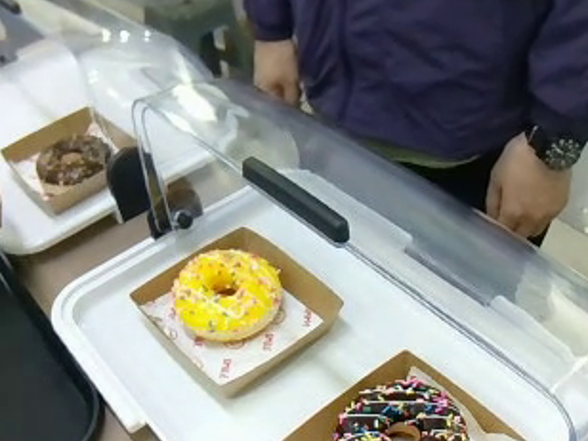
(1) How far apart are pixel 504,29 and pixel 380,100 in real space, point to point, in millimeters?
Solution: 157 mm
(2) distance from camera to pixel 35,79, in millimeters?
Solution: 988 mm
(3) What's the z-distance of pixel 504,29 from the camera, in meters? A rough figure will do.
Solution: 0.59 m
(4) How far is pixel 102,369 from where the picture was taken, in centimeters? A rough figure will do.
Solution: 55 cm
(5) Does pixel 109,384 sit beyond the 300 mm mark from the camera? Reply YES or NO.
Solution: YES
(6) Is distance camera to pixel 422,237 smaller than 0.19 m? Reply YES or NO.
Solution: NO
